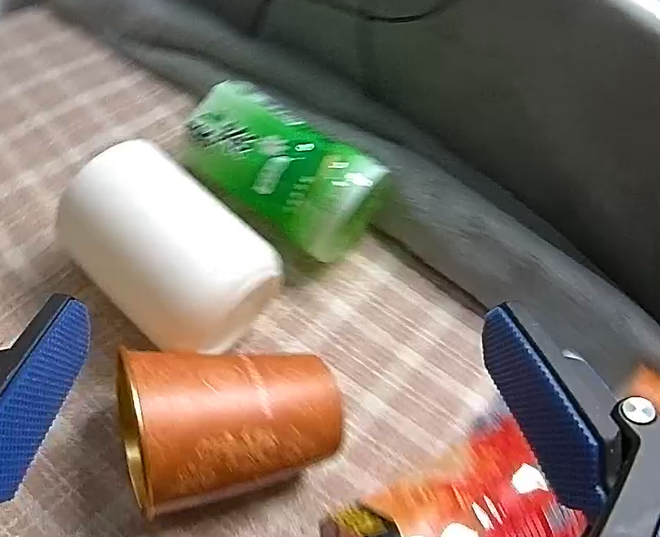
Distance from the white cup at [168, 248] to the orange cup at [226, 429]?
[A] 45 mm [B] 138 mm [C] 26 mm [D] 79 mm

[D]

Is the distance from the camera to the white cup at [168, 248] smaller than the distance from the camera to point [376, 162]?
[A] Yes [B] No

[A]

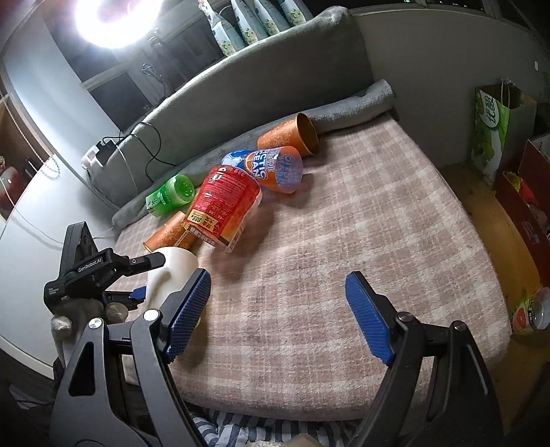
Distance from the orange-and-blue cup at [275, 169] to point [338, 121]?
[A] 39 mm [B] 151 mm [C] 20 mm [D] 77 mm

[B]

Is the distance from the camera to point [338, 121] smaller than the distance from the camera to the orange-and-blue cup at [275, 169]?
[A] Yes [B] No

[B]

